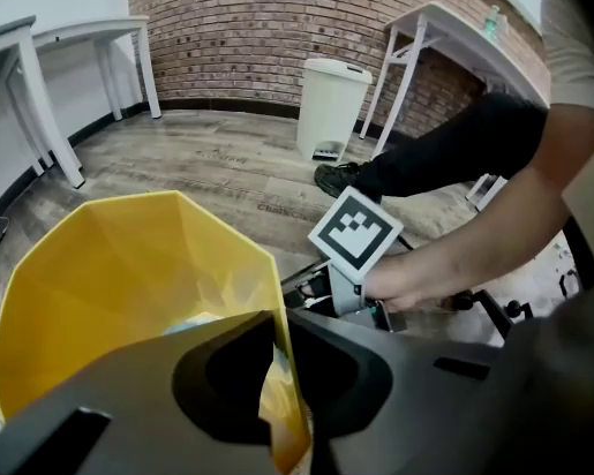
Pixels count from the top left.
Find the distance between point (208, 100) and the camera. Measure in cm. 99.6 cm.
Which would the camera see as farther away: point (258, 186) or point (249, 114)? Point (249, 114).
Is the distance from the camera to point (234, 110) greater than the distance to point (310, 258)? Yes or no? Yes.
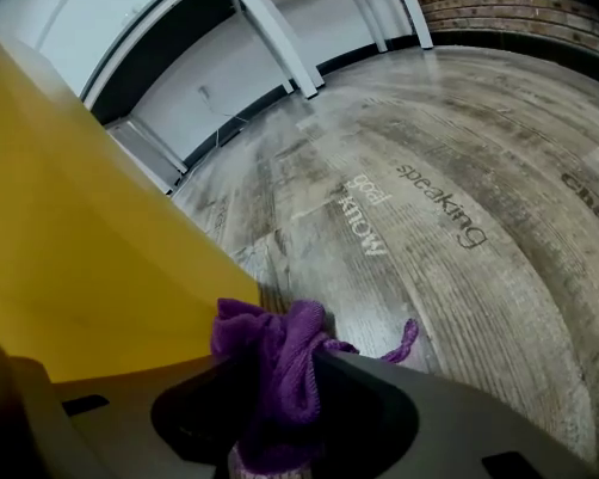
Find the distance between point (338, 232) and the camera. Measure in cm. 17.6 cm.
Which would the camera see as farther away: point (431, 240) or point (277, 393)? Point (431, 240).
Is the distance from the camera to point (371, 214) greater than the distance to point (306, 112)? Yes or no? No.
